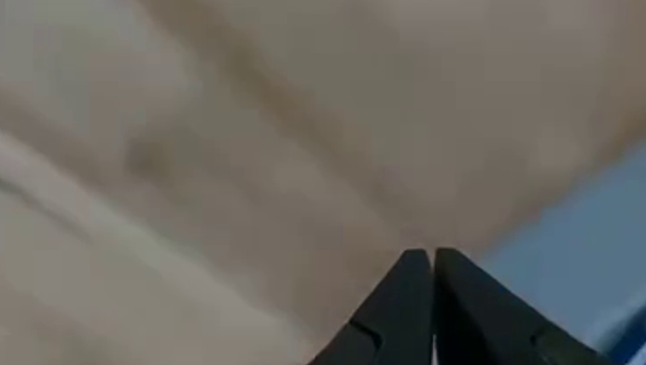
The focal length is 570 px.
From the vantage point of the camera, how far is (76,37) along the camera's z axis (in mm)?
145

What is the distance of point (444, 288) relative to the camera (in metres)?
0.085

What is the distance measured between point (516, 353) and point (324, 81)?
0.107m

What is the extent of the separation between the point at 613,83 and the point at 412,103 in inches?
2.59

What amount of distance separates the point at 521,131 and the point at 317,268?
76 mm

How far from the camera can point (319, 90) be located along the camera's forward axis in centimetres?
15.7

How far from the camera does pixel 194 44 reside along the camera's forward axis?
0.488ft

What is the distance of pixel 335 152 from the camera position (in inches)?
6.45

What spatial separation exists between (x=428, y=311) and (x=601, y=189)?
131mm

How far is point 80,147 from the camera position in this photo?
15.4 cm

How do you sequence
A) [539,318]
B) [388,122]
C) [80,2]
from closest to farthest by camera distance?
1. [539,318]
2. [80,2]
3. [388,122]

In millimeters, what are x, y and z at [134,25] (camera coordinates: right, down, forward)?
(-46, -39, 145)

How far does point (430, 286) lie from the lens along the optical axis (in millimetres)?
86

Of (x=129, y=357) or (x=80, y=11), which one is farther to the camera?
(x=129, y=357)

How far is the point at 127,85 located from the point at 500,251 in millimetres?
123

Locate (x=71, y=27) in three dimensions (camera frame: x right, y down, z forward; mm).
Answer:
(-61, -38, 144)

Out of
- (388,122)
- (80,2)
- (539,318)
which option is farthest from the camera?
(388,122)

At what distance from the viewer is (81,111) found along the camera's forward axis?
0.495ft

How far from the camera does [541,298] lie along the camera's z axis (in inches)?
7.19

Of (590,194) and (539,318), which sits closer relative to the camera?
(539,318)

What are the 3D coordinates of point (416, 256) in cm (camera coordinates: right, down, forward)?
(1.7, 1.3, 9.9)

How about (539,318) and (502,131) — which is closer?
(539,318)

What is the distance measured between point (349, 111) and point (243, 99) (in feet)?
0.096
